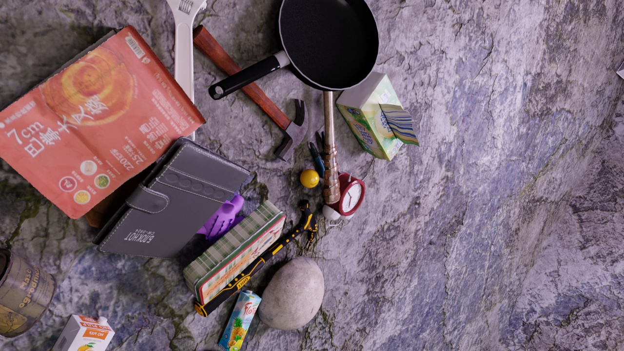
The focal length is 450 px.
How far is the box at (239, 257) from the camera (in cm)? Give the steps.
Opposite edges: (190, 291), (280, 210)
Physical size ≈ 22.3 cm
Size in pixels = √((280 - 190)² + (291 - 210)²) = 121 px
Depth = focal length · physical size / size in pixels = 450 · 22.3 / 121 = 82.9 cm
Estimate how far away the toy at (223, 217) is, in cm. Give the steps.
Opposite edges: (243, 198), (205, 239)
Physical size ≈ 9.9 cm
Size in pixels = √((243 - 205)² + (239 - 198)²) = 56 px
Depth = focal length · physical size / size in pixels = 450 · 9.9 / 56 = 79.6 cm
